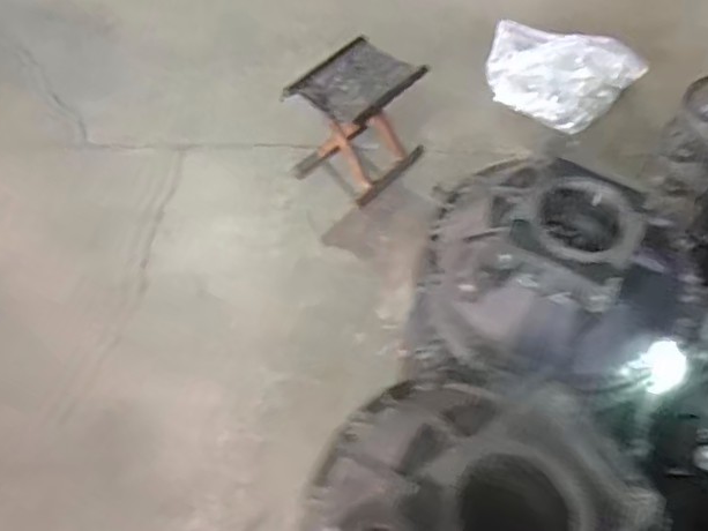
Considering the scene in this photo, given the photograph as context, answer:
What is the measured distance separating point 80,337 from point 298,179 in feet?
2.393

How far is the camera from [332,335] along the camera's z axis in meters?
1.641

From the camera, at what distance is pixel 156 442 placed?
1.497 m

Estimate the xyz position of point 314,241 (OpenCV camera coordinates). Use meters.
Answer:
(-0.107, -0.065, 1.782)

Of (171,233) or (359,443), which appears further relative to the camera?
(171,233)

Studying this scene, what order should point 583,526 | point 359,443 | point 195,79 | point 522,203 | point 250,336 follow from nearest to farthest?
point 583,526 < point 359,443 < point 522,203 < point 250,336 < point 195,79

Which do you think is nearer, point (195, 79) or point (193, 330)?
point (193, 330)

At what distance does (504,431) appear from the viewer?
0.645 metres

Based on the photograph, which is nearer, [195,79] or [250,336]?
[250,336]

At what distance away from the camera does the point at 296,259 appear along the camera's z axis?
5.781 feet

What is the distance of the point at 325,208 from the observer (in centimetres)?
184.8

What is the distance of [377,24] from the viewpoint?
2.366 m

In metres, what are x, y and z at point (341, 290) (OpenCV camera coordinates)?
(-0.033, 0.065, 1.694)

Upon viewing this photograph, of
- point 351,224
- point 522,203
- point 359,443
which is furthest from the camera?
point 351,224

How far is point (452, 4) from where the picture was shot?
231.0 cm

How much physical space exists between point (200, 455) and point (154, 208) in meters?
0.783

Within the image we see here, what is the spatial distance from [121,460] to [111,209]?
788 millimetres

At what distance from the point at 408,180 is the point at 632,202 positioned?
3.679ft

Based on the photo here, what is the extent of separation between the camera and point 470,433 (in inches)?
25.49

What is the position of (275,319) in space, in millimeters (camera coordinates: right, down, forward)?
(-196, 135, 1631)

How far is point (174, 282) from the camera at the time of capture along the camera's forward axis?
5.753ft

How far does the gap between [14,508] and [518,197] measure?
4.095ft

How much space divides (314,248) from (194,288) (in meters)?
0.334
